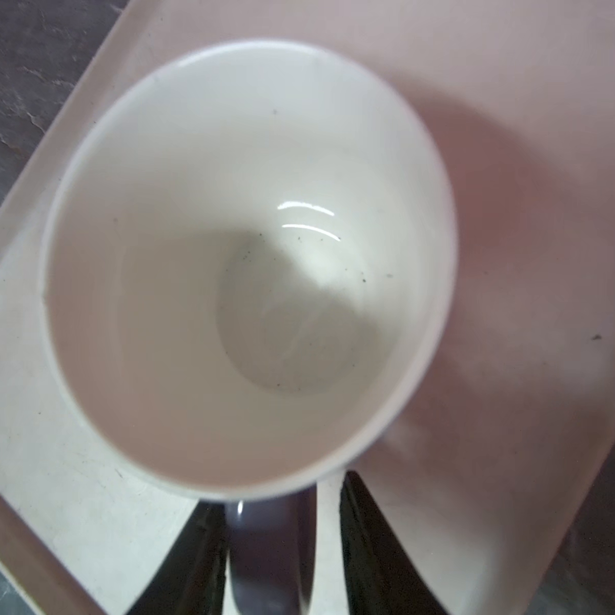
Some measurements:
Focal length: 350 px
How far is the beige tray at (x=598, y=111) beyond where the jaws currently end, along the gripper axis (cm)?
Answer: Approx. 9.2 cm.
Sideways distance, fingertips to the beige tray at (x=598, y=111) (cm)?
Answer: Right 13.1 cm.
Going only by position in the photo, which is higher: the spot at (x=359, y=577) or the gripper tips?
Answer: The gripper tips.
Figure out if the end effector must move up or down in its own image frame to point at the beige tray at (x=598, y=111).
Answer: Up.
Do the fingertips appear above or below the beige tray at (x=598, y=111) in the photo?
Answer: Below.
